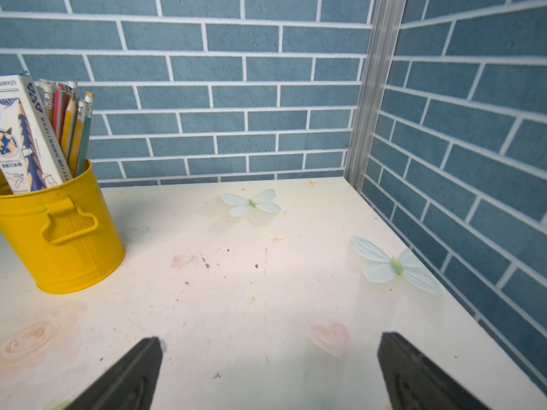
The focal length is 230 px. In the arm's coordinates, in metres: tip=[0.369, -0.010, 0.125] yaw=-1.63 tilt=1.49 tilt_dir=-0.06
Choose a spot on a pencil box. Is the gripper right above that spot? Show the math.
Pencil box: pixel (11, 131)
Spot straight below the gripper: below the image
Offset right in the image: about -0.236 m
Offset up in the image: about 0.161 m
Image right, in the arm's axes = (cos(yaw), sin(yaw)) = (cos(-1.63), sin(-1.63)) = (-0.059, -0.998)
Image up, in the arm's axes = (-sin(yaw), cos(yaw)) = (0.998, -0.059)
Move = offset right * image right + offset up * image up = -0.236 * (-0.059, -0.998) + 0.161 * (0.998, -0.059) = (0.175, 0.226) m
New position = tip + move = (0.369, -0.010) + (0.175, 0.226) = (0.544, 0.216) m
Length of the move = sqrt(0.175^2 + 0.226^2) = 0.286 m
Lined up (within 0.02 m)? 0.286 >= 0.02, so no
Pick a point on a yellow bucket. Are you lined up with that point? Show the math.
Yellow bucket: pixel (53, 235)
Spot straight below the gripper: below the image
Offset right in the image: about -0.212 m
Offset up in the image: about 0.130 m
Image right, in the arm's axes = (cos(yaw), sin(yaw)) = (cos(-1.63), sin(-1.63)) = (-0.059, -0.998)
Image up, in the arm's axes = (-sin(yaw), cos(yaw)) = (0.998, -0.059)
Move = offset right * image right + offset up * image up = -0.212 * (-0.059, -0.998) + 0.130 * (0.998, -0.059) = (0.142, 0.204) m
New position = tip + move = (0.369, -0.010) + (0.142, 0.204) = (0.511, 0.194) m
Length of the move = sqrt(0.142^2 + 0.204^2) = 0.249 m
Lined up (within 0.02 m)? 0.249 >= 0.02, so no
